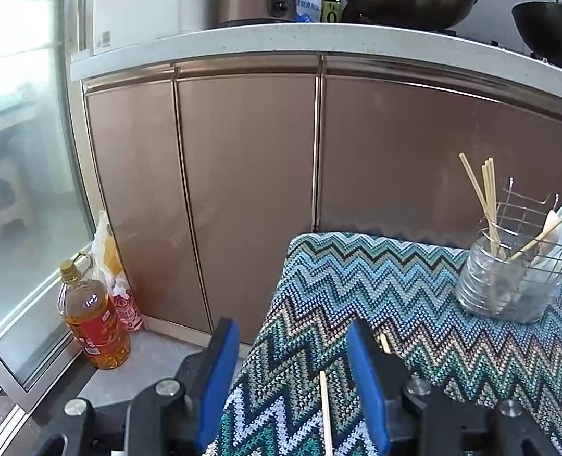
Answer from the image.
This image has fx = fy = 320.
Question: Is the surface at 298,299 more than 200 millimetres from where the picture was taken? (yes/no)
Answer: Yes

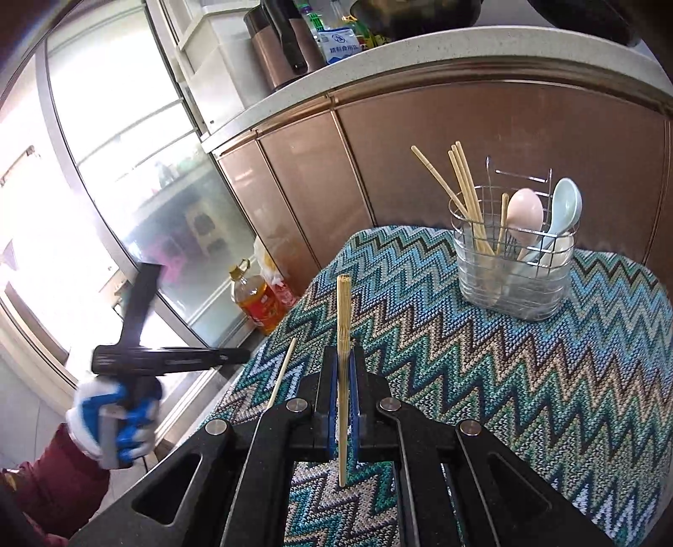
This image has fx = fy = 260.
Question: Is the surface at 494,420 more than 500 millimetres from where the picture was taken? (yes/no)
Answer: No

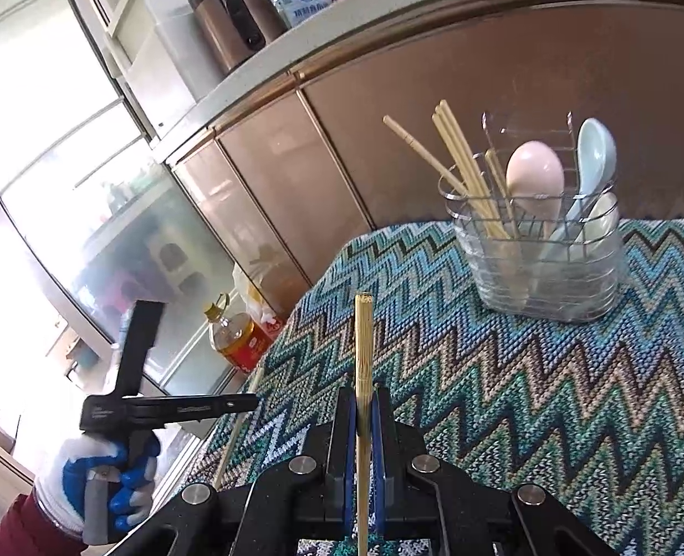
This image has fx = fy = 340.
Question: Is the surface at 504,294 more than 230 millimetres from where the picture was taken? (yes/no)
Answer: Yes

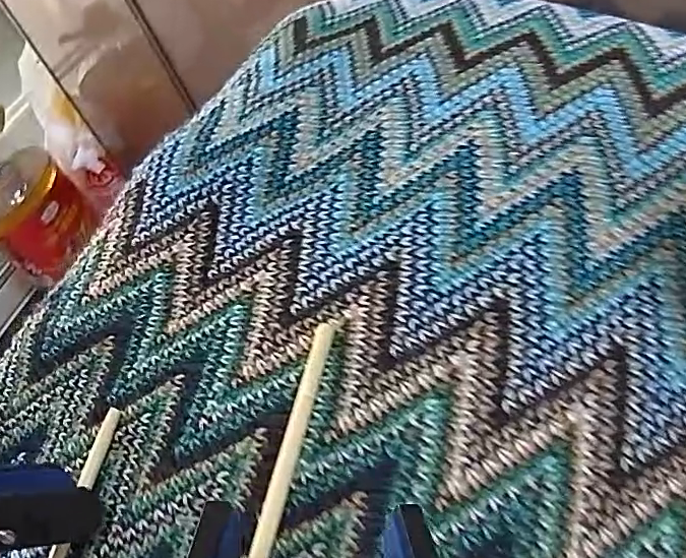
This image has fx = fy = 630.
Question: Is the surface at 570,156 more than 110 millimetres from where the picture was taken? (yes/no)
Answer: Yes

